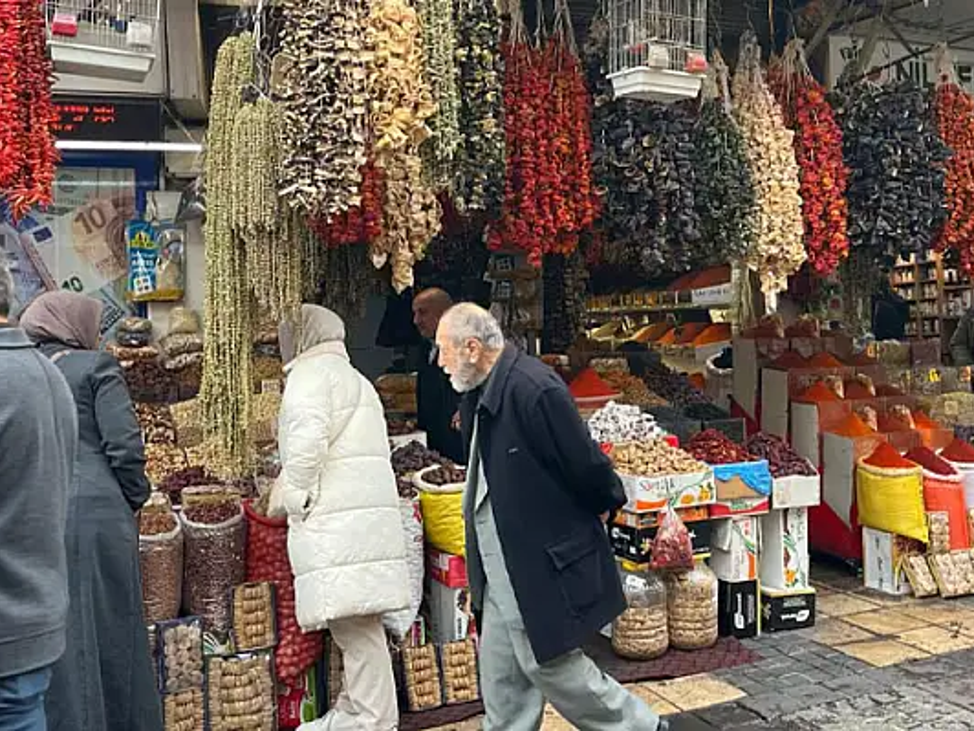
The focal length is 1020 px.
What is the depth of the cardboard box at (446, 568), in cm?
457.8
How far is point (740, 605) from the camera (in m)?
5.348
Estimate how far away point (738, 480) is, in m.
5.289
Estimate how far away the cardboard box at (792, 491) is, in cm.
552.3
